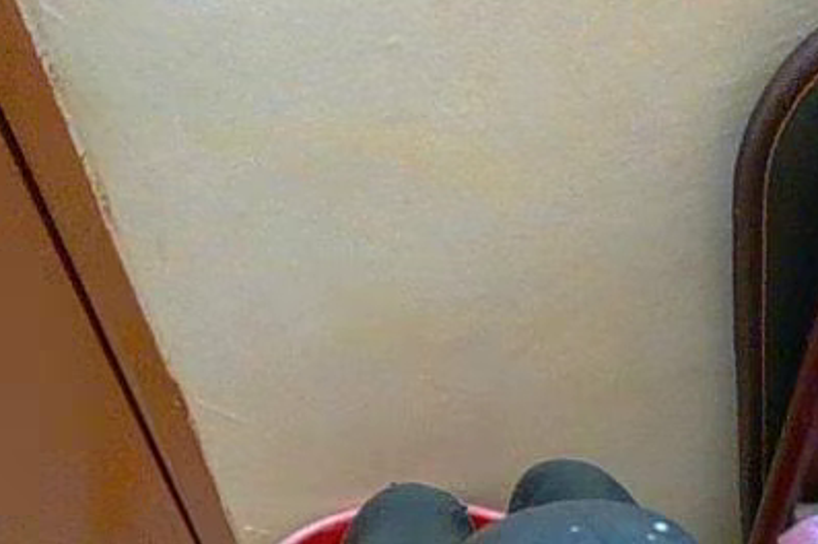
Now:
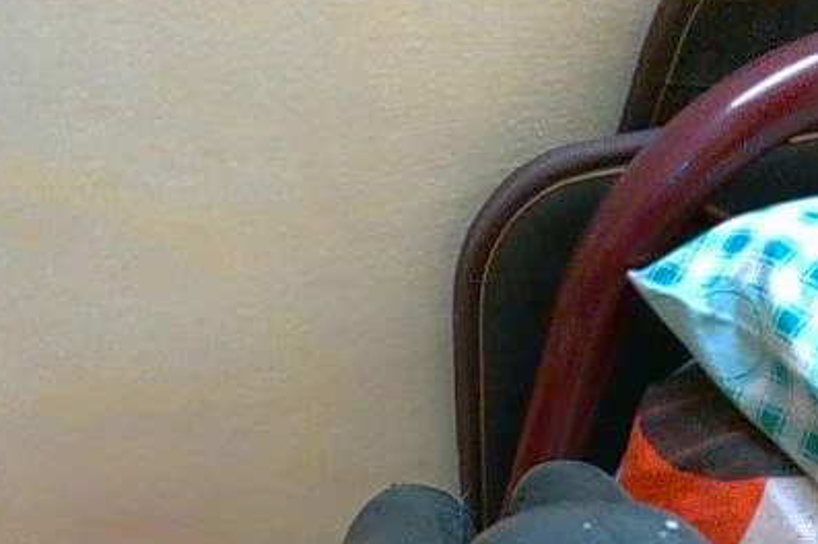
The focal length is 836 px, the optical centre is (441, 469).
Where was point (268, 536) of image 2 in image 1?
[544, 454]
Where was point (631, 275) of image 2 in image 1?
out of view
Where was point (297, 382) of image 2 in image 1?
[571, 297]
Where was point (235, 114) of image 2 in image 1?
[509, 31]
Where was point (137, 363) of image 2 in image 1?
[421, 293]
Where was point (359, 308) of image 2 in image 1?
[632, 214]
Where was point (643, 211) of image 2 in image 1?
out of view
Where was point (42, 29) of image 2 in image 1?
out of view
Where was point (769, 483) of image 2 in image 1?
out of view
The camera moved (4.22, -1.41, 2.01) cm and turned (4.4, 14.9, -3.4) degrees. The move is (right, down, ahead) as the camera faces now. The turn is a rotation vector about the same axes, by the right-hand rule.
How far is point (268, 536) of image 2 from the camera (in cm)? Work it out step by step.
In image 1: (544, 454)
Lens distortion: small
Corrected for the turn = (544, 454) rotated by (-4.4, -14.9, 3.4) degrees = (324, 518)
Shift in x = 324 − 268 = 56 px
Pixels from centre = 324 − 441 = -117 px
Depth = (focal length × move right − pixels from centre × move ahead) / shift = (836 × 4.22 − (-117) × 2.01) / 56 = (3527.92 − (-235.17)) / 56 = 3763.09 / 56 = 67.2 cm
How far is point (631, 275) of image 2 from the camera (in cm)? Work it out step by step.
In image 1: out of view, so can't triangulate
Depth ≈ 45.6 cm
